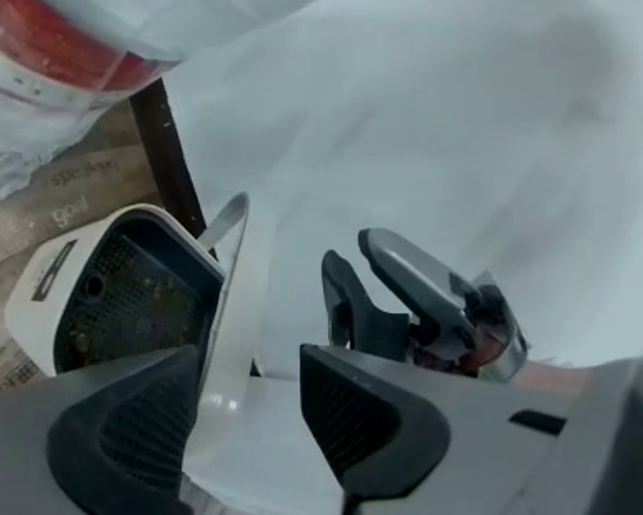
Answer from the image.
sensor-to-pixel [89, 149] distance ... 24 cm.
sensor-to-pixel [12, 237] distance ... 15 cm.
sensor-to-pixel [415, 227] distance ... 39 cm.
sensor-to-pixel [378, 74] distance ... 30 cm.
sensor-to-pixel [227, 459] distance ... 40 cm.
sensor-to-pixel [387, 140] distance ... 34 cm.
3D distance between pixel [415, 227] and pixel [387, 140] ... 14 cm.
lens-to-pixel [212, 129] distance ... 35 cm.
